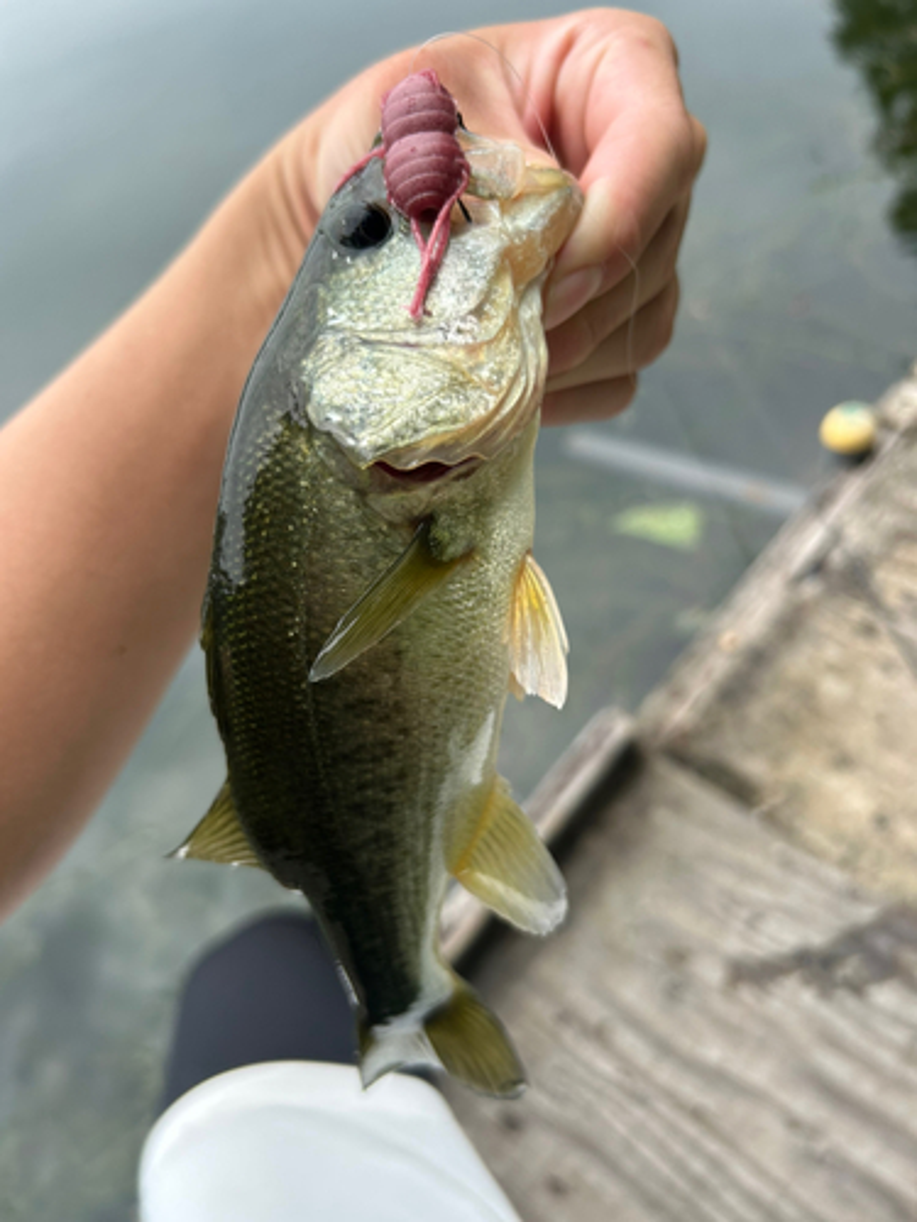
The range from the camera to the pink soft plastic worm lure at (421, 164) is 27.2 cm.
